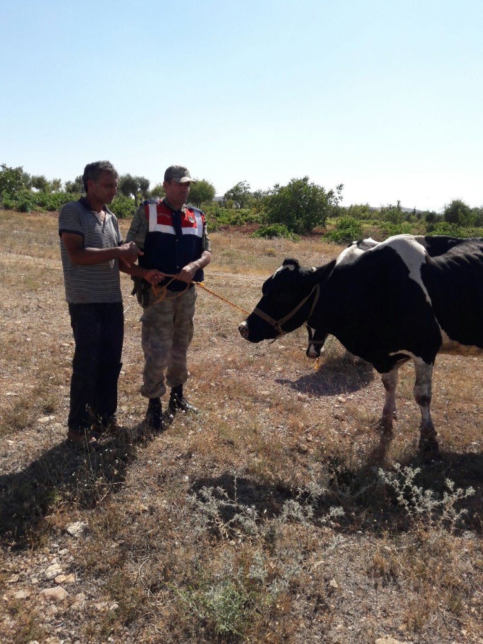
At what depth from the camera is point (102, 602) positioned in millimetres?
2463

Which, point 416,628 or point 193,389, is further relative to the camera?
point 193,389

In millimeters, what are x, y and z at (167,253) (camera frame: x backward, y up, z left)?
(-4086, 599, 650)

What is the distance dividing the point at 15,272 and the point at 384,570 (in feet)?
38.1

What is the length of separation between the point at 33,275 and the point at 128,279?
236cm

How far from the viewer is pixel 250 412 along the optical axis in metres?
4.89

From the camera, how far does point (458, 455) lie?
4188mm

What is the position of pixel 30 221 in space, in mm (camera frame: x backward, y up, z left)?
(-26922, 5762, 12135)

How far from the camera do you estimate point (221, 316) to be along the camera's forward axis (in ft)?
29.3

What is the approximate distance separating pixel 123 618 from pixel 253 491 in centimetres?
138

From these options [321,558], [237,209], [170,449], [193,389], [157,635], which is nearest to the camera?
[157,635]

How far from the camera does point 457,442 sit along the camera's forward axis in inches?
174

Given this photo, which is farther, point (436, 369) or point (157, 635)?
point (436, 369)

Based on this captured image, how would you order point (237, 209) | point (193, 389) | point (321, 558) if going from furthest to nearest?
point (237, 209) → point (193, 389) → point (321, 558)

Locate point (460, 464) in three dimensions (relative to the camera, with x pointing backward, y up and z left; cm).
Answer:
(-405, -123, -190)

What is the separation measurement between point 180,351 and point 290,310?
1.14 metres

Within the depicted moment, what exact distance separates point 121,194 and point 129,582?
65.1 m

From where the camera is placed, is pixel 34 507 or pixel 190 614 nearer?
pixel 190 614

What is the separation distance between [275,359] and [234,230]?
3140 cm

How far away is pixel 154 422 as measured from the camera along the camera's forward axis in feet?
14.0

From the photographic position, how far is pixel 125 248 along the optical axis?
3633 millimetres

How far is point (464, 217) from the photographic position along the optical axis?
5000cm

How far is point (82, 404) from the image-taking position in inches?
151
